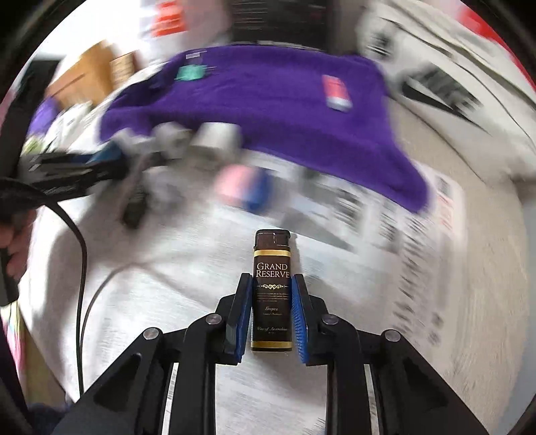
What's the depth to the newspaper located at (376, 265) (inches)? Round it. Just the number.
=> 5
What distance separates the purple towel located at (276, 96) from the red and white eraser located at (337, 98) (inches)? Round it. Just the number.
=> 3
